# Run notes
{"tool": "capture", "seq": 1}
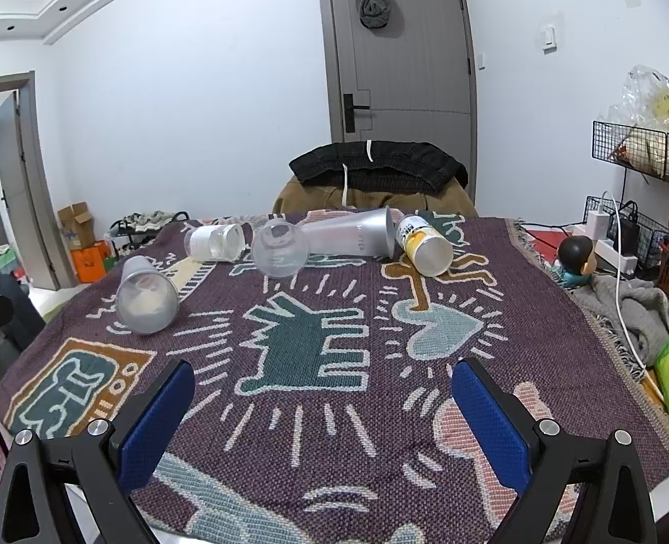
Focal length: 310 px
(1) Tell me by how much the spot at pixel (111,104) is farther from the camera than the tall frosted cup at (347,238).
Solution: The spot at pixel (111,104) sits 110.2 centimetres further back.
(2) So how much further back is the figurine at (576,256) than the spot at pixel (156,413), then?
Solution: That's about 27.9 centimetres.
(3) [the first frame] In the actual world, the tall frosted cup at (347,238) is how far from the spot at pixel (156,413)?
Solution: They're about 44.1 centimetres apart.
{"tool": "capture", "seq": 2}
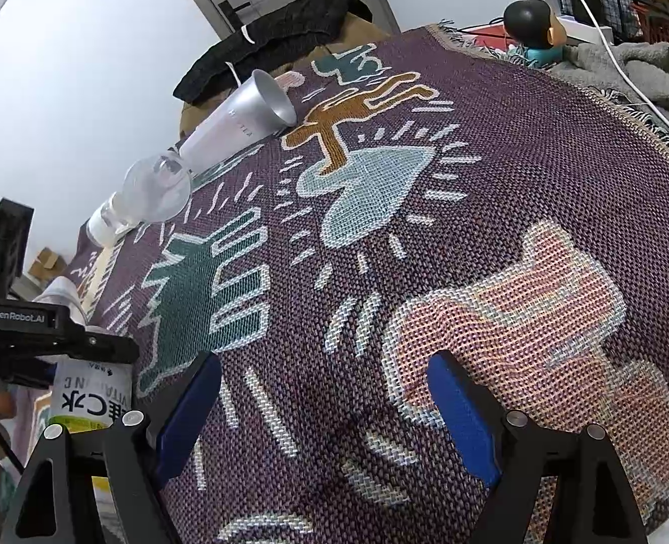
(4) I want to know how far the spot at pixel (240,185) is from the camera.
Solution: That's 31.0 centimetres.
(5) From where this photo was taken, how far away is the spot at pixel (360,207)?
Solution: 20.2 centimetres.
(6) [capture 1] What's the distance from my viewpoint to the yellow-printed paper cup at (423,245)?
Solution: Roughly 42.9 centimetres.
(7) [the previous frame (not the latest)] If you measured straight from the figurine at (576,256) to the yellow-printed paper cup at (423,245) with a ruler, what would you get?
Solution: Roughly 24.1 centimetres.
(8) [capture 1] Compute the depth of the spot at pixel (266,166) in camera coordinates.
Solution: It's about 183.5 centimetres away.
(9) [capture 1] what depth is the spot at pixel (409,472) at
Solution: It's roughly 19.2 centimetres from the lens.
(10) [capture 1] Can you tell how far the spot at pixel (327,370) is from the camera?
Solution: 29.8 centimetres.
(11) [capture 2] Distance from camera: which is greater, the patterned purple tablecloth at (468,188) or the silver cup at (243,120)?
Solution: The farther one is the silver cup.
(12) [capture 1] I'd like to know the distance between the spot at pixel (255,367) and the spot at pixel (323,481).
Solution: About 14.8 centimetres.
